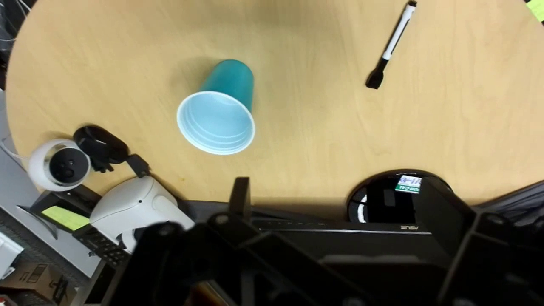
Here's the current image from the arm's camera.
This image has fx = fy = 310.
[INFO] the cup located at (231,83) depth (from camera) (m): 0.386
[INFO] point (122,76) depth (from camera) (m): 0.496
[INFO] point (374,13) depth (from camera) (m): 0.390
[INFO] point (148,163) depth (from camera) (m): 0.625
[INFO] point (219,72) depth (from camera) (m): 0.414
[INFO] point (220,177) depth (from camera) (m): 0.633
